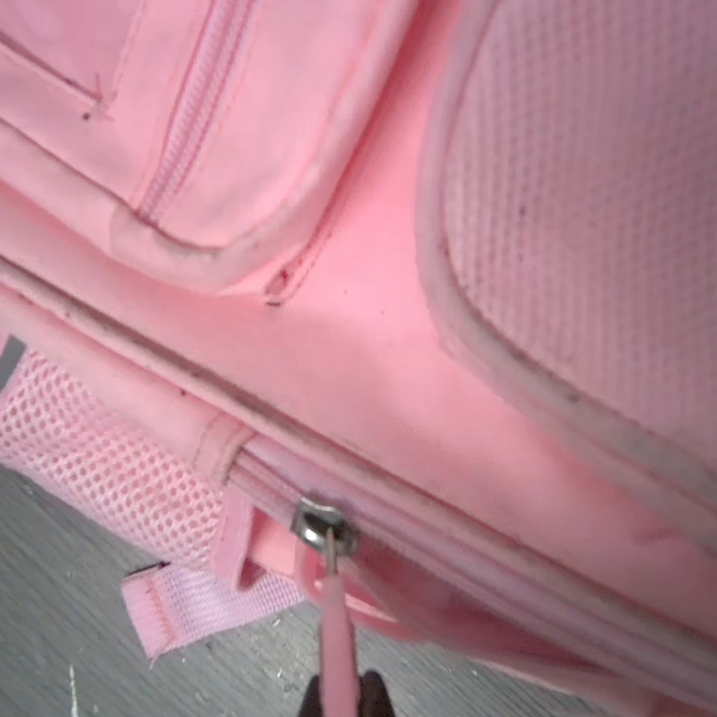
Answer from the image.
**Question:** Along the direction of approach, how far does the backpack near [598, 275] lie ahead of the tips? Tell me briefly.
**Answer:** Approximately 17 mm.

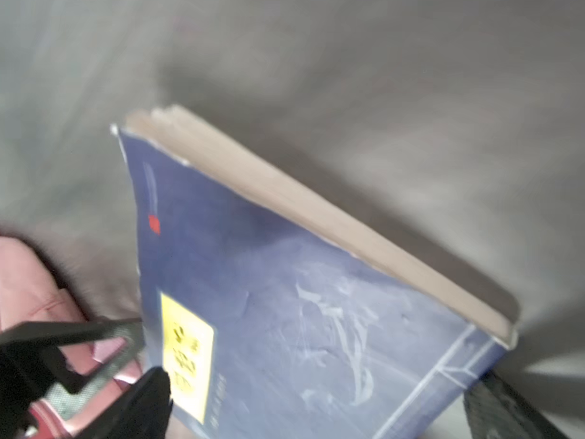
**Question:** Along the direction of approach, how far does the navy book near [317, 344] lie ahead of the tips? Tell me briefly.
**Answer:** Approximately 12 mm.

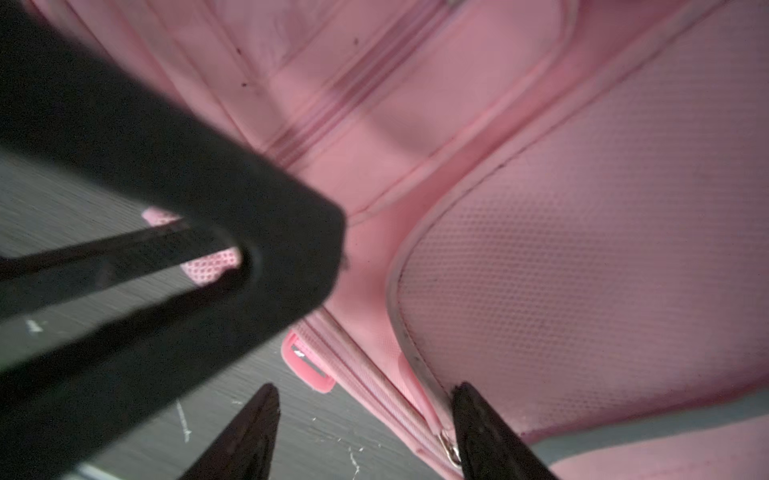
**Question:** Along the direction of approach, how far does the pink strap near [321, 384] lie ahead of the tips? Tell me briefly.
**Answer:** Approximately 69 mm.

